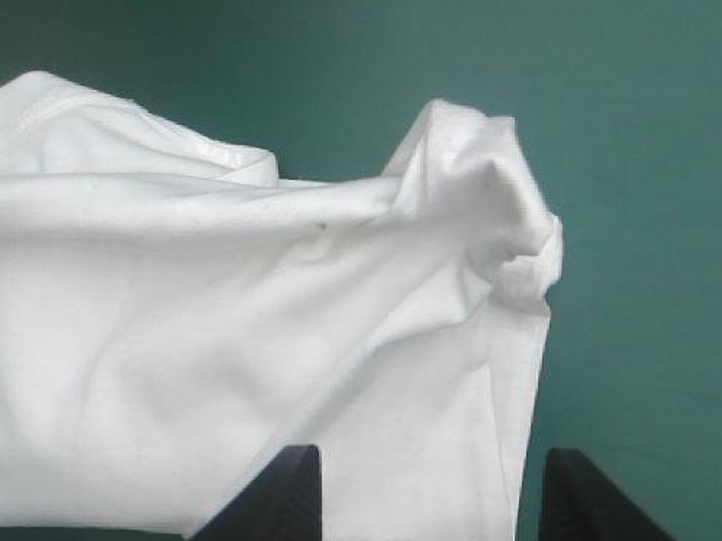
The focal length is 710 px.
What's the camera's distance to the bare teal-green desk cover seen at (706, 134)? Answer in millimeters. A rough figure will do.
=> 263
Up or down in my own frame, to aim at the bare teal-green desk cover seen at (706, 134)?
=> up
Should the hand be moved left or right to match up with the bare teal-green desk cover seen at (706, 134)?
=> right
